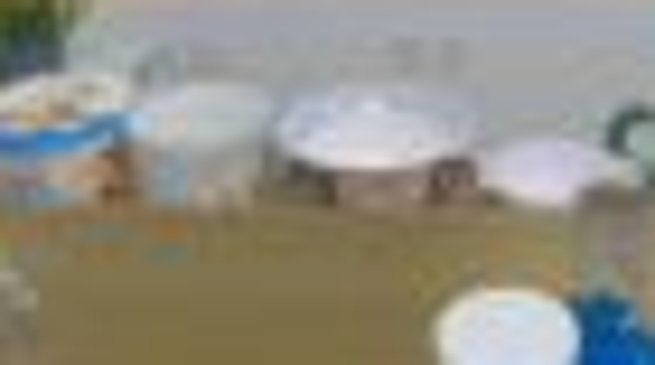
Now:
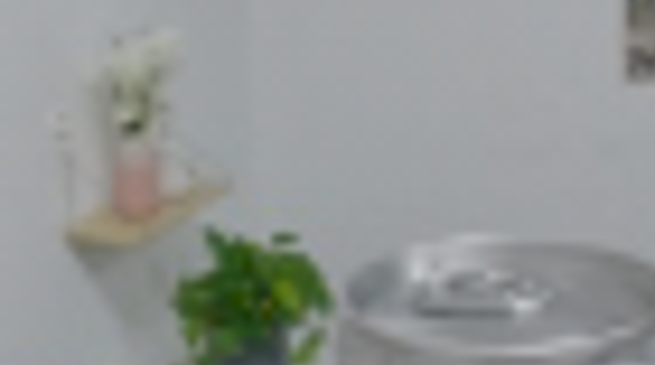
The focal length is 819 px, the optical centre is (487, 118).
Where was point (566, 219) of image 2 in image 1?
out of view
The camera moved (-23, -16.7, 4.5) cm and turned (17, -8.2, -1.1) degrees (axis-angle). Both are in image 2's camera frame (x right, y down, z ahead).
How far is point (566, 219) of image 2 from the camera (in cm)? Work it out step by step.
Match in image 1: out of view, so can't triangulate
Depth ≈ 199.1 cm
